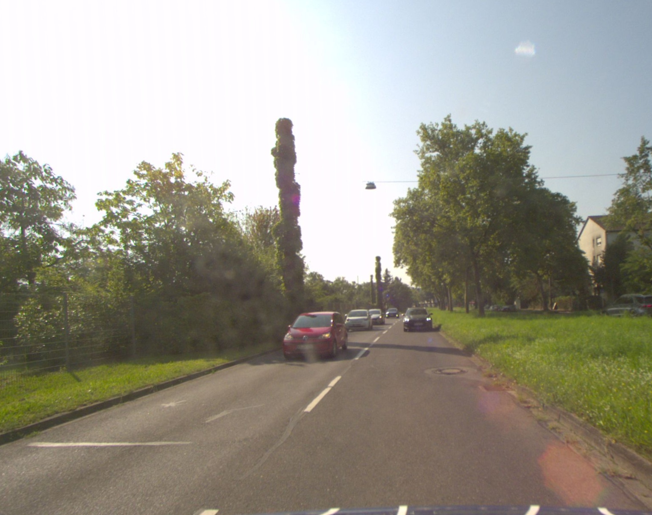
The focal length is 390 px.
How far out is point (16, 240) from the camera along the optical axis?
78.2 feet

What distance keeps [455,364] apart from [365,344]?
6.78 metres

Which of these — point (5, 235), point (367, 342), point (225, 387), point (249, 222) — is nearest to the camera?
point (225, 387)

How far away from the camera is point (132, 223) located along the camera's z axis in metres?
19.2

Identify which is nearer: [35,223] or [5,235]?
[35,223]

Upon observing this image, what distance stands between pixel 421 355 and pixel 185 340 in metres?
9.06

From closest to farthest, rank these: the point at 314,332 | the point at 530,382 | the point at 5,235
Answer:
the point at 530,382
the point at 314,332
the point at 5,235

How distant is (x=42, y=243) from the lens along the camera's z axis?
85.8 feet

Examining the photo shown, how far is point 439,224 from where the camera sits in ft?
117

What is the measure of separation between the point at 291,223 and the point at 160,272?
21.1 ft

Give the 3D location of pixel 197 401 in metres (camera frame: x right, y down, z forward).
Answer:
(-2.36, 2.78, 7.78)

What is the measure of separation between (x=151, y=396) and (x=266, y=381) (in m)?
2.30

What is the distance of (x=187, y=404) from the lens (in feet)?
24.9

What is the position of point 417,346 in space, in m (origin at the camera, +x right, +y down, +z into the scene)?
(3.92, 3.74, 15.67)

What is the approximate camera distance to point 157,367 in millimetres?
12094

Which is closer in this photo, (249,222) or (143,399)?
(143,399)

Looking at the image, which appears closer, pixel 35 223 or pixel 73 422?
pixel 73 422

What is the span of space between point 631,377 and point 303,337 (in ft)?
29.9

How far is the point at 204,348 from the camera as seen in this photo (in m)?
15.6

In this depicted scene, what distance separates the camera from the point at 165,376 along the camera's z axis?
1018 centimetres

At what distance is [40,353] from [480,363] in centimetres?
1276

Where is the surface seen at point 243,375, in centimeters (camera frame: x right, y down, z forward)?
(-204, 313, 1054)

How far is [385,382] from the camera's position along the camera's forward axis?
8.16 meters
